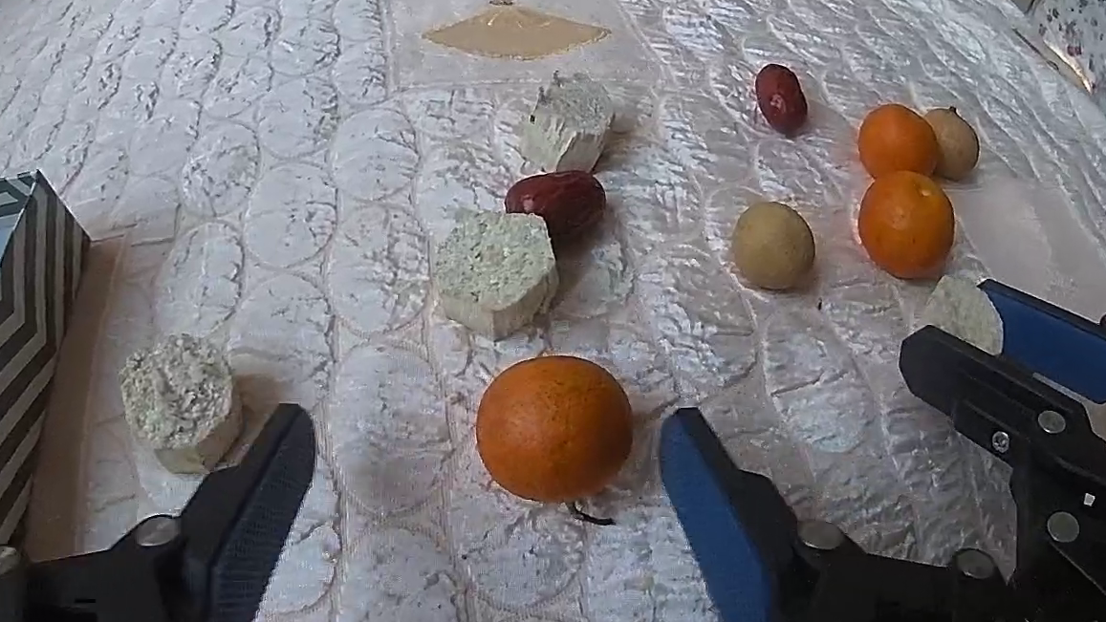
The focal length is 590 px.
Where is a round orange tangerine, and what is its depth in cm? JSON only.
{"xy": [553, 429], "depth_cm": 10.9}
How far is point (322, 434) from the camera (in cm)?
13.7
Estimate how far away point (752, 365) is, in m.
0.143
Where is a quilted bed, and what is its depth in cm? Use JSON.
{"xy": [303, 109], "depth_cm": 20.5}
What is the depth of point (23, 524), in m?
0.115
